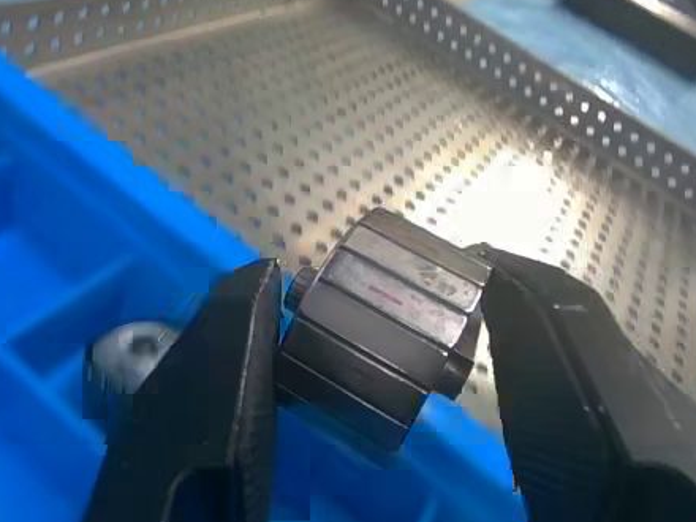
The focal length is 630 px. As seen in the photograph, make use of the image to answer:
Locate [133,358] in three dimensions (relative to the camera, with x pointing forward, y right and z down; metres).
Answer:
(0.172, -0.060, 0.027)

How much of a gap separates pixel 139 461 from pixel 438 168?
0.34m

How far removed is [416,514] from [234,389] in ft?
0.43

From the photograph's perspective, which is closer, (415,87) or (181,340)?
(181,340)

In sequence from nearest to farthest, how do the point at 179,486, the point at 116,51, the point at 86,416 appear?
the point at 179,486, the point at 86,416, the point at 116,51

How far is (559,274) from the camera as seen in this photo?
0.09 meters

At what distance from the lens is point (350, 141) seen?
360mm

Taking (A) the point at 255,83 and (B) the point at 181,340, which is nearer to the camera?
(B) the point at 181,340

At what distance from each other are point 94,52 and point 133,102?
43 mm

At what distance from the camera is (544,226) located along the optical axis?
379 millimetres

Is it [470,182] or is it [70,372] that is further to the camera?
[470,182]

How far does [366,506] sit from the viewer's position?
0.612 feet

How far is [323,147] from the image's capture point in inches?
13.56

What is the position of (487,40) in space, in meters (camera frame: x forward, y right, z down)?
(0.505, 0.115, -0.181)

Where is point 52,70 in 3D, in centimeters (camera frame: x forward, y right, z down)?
(29.5, -14.7, -9.5)

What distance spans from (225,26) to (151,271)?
272 millimetres

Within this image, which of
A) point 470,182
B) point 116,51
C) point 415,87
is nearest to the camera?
point 116,51

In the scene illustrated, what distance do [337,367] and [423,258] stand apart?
0.065 ft

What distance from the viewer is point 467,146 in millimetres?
420

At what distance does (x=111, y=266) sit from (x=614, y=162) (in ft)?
1.41

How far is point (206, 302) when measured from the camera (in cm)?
7.9

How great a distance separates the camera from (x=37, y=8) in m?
0.27

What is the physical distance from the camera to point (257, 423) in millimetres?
68
